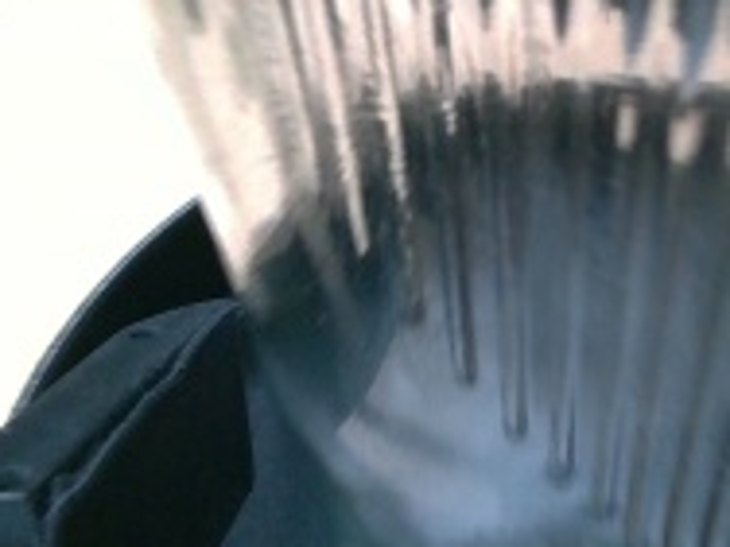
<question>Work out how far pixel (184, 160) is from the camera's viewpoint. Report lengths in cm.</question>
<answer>I'd estimate 31.6 centimetres.</answer>
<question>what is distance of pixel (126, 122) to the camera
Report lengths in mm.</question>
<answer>About 336 millimetres from the camera.</answer>
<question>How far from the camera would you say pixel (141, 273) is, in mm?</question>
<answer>Roughly 222 millimetres from the viewpoint.</answer>
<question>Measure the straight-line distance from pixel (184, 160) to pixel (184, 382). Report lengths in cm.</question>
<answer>My estimate is 24.5 centimetres.</answer>
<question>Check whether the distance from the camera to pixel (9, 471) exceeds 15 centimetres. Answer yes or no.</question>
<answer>No</answer>
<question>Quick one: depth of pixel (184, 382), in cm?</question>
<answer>It's 8.1 centimetres away.</answer>
